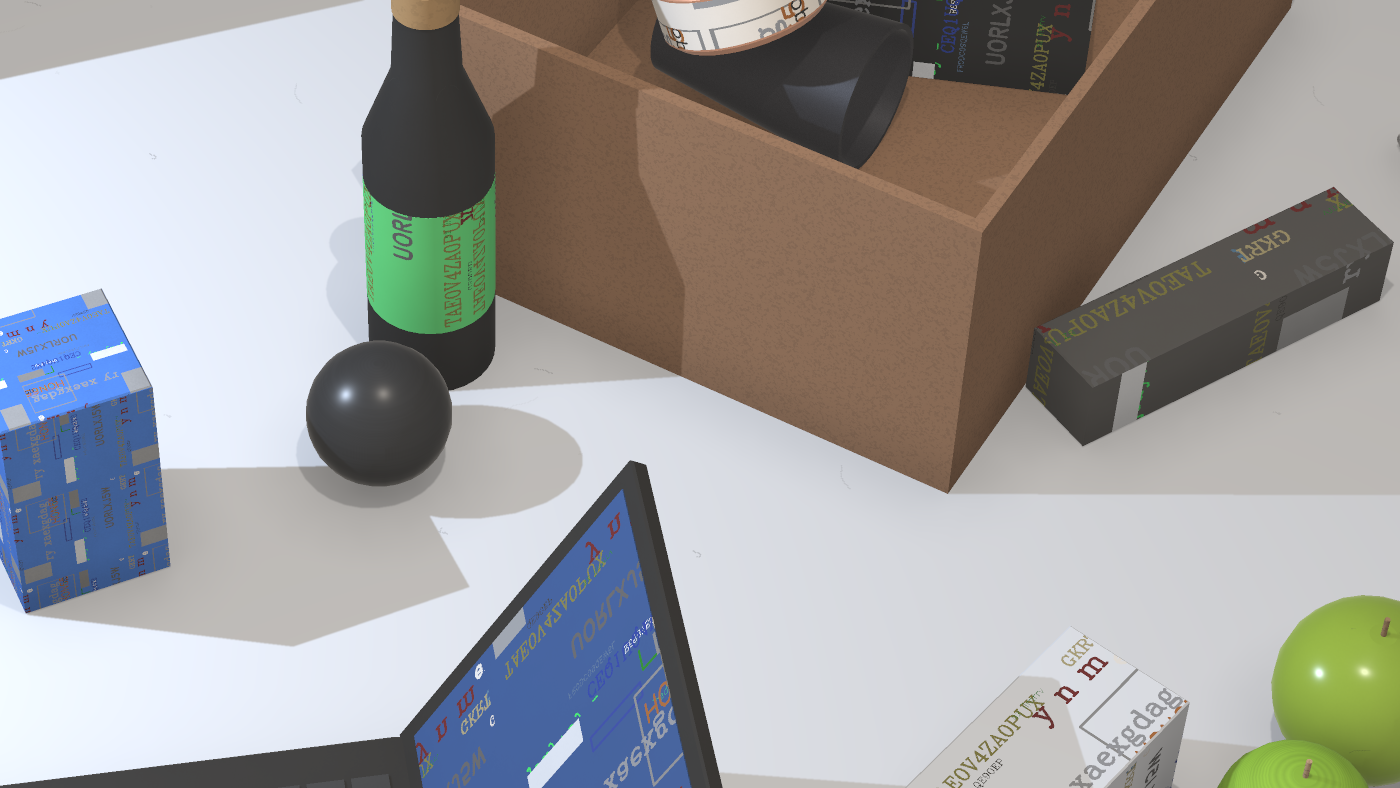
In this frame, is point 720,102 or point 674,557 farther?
point 720,102

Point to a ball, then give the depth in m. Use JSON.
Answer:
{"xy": [379, 413], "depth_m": 1.678}

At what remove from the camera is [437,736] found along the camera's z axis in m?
1.59

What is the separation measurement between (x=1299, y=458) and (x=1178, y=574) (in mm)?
97

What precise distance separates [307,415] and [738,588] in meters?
0.21

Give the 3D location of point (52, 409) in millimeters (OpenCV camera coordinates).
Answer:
(-274, 7, 1589)

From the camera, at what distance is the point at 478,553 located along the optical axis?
1.70 m

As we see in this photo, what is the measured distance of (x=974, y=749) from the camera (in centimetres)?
154.9

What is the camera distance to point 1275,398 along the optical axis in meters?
1.79

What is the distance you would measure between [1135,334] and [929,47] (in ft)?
0.76

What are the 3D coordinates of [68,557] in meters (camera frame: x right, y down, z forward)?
(-0.278, 0.072, 1.653)

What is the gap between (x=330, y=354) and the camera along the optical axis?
5.845 feet

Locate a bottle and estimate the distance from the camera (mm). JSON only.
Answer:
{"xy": [430, 198], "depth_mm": 1674}

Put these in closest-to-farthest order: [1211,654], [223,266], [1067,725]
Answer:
[1067,725]
[1211,654]
[223,266]

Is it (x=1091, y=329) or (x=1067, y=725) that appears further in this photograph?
(x=1091, y=329)

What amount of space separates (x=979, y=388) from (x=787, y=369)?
0.09m

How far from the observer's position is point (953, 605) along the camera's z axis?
169.1cm

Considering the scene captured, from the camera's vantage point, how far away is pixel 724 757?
162.8cm

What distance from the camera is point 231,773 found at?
1.60 m
